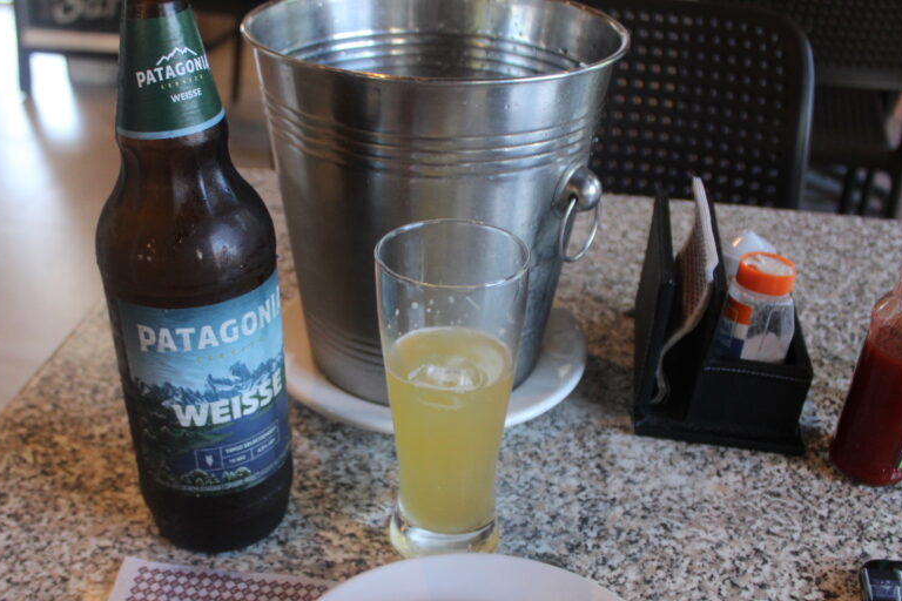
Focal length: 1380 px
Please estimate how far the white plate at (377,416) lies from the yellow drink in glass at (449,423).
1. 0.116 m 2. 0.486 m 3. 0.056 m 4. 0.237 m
1

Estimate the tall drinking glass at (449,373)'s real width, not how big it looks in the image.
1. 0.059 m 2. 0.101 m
1

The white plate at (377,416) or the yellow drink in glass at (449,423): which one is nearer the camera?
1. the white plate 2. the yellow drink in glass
2

